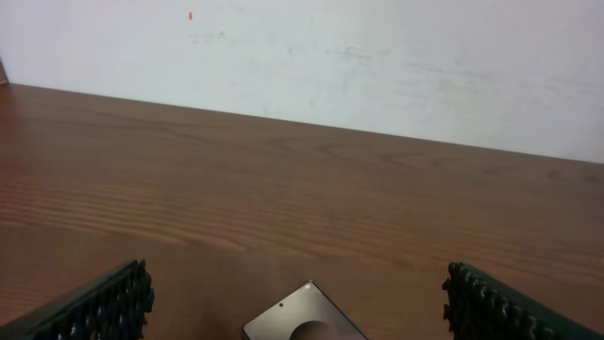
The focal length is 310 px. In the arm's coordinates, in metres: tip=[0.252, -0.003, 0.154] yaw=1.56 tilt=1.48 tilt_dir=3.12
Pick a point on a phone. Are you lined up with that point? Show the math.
Phone: pixel (305, 317)
Going straight down, the gripper lands: below the picture
Offset right in the picture ≈ 0.025 m
Offset up in the picture ≈ 0.091 m
Picture right, in the arm's axes = (cos(yaw), sin(yaw)) = (cos(1.56), sin(1.56)) = (0.011, 1.000)
Picture up, in the arm's axes = (-sin(yaw), cos(yaw)) = (-1.000, 0.011)
Move = offset right × picture right + offset up × picture up = 0.025 × (0.011, 1.000) + 0.091 × (-1.000, 0.011) = (-0.091, 0.026) m
New position = tip + move = (0.252, -0.003) + (-0.091, 0.026) = (0.161, 0.023) m
Distance to move = √((-0.091)² + 0.026²) = 0.095 m
Lined up (within 0.02 m)? 0.095 ≥ 0.02, so no
